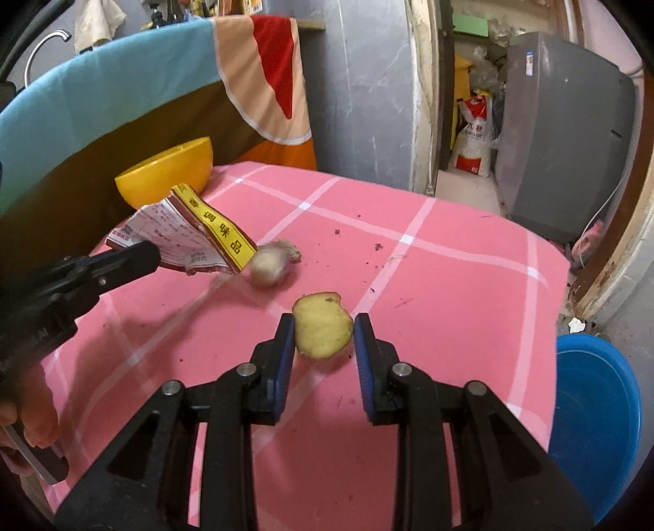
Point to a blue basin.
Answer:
(593, 421)

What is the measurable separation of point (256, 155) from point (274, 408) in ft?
1.459

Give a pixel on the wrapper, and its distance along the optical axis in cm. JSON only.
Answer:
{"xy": [184, 237], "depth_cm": 11.7}

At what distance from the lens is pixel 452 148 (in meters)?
1.213

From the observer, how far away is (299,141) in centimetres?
46.1

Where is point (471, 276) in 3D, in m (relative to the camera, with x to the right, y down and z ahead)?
(0.099, 0.011, 0.147)

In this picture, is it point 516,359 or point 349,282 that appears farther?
point 349,282

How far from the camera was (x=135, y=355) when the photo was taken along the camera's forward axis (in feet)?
0.426

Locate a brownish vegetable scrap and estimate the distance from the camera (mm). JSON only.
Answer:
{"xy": [272, 264], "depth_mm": 166}

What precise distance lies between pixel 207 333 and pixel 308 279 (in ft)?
0.256

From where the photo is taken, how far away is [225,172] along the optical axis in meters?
0.311

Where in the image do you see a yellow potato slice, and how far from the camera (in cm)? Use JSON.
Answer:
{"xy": [323, 330], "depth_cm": 10.9}

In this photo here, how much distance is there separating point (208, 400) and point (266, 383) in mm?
20

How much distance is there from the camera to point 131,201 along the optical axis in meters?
0.225

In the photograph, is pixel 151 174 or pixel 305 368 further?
pixel 151 174

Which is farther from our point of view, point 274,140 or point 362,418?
point 274,140

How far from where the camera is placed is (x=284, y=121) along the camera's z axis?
427mm

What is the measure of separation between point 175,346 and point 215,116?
346 mm

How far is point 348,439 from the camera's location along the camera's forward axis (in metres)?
0.093

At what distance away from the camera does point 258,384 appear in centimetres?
7.1

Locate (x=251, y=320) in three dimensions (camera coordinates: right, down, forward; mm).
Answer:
(-45, 39, 151)
